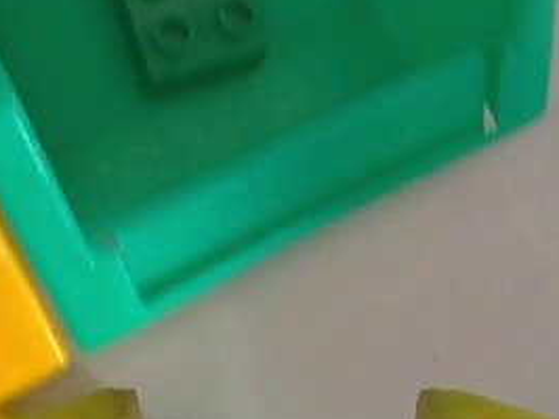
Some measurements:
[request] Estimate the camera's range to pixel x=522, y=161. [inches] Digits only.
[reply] 9.0
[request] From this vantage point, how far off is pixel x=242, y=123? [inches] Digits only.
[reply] 8.4
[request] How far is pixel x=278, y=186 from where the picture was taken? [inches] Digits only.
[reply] 6.8
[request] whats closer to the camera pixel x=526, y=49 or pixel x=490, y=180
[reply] pixel x=526, y=49
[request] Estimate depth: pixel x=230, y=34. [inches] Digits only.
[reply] 7.7
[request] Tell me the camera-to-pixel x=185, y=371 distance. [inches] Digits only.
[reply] 8.1
